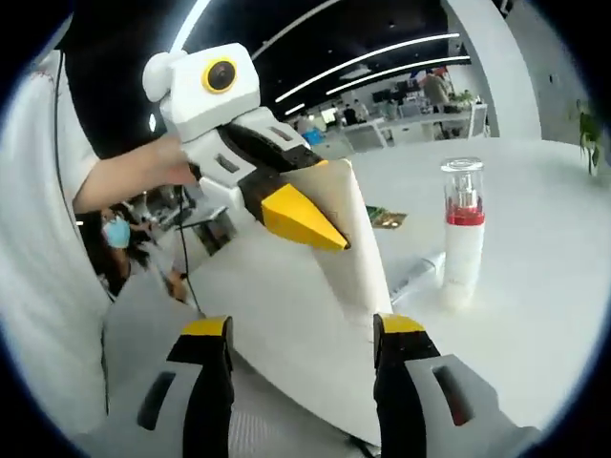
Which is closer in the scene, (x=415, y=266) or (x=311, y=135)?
(x=415, y=266)

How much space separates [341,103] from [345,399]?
5.517 metres

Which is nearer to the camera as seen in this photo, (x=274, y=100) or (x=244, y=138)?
(x=244, y=138)

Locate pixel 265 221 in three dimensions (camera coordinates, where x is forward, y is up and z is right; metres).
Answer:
(0.116, 0.005, -0.021)

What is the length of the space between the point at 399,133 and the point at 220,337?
254.7cm

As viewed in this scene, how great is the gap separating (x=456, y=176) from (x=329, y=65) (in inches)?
197.49

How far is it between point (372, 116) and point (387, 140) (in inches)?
112.80

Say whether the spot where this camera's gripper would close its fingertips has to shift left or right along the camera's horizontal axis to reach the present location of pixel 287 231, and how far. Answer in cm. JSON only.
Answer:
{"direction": "left", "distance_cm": 2.0}

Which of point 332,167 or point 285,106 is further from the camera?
point 285,106

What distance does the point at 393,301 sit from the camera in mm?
206

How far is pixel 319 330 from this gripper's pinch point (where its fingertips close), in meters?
0.142

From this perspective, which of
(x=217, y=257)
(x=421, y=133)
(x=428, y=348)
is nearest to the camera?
(x=428, y=348)

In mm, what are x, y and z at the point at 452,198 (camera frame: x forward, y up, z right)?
(133, 26, 124)

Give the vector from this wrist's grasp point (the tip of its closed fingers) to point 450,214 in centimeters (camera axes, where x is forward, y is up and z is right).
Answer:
(0.9, 6.8, 11.2)

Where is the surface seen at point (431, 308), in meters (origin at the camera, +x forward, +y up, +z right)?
(0.194, -0.096, 0.156)

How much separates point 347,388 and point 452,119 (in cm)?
266.7

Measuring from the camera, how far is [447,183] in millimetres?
133

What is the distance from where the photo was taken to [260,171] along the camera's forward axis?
0.119m

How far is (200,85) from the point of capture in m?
0.096

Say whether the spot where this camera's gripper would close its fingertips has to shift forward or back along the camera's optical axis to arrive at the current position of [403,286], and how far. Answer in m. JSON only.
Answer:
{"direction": "forward", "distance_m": 0.085}

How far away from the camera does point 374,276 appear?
0.120 m

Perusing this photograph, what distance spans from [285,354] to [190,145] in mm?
256

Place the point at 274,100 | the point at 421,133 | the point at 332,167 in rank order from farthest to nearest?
1. the point at 274,100
2. the point at 421,133
3. the point at 332,167

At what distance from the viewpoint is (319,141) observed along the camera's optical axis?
9.858 feet

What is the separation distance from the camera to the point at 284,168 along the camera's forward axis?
0.444ft

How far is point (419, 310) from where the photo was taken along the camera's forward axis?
20.2cm

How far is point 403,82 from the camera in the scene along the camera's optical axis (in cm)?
333.2
